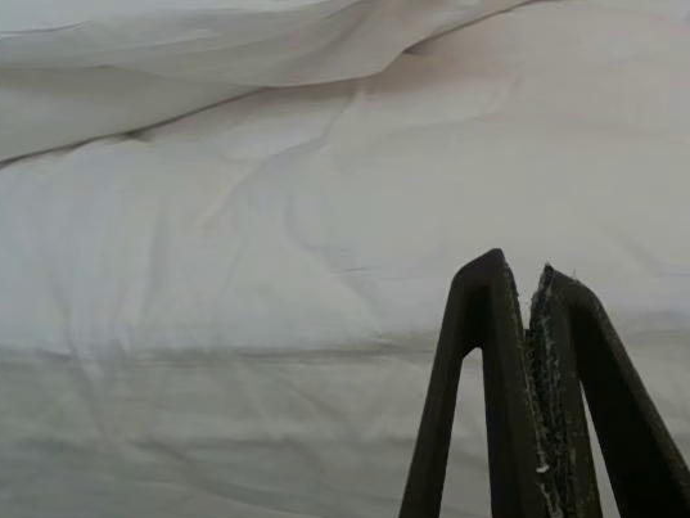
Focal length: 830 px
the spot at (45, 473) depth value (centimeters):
43
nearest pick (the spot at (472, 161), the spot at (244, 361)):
spot at (244, 361)
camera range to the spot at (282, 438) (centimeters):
40
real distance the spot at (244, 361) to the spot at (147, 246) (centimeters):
8
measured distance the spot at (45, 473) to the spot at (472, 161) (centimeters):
27
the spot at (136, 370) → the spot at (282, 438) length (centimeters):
7
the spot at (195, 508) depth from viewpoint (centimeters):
43
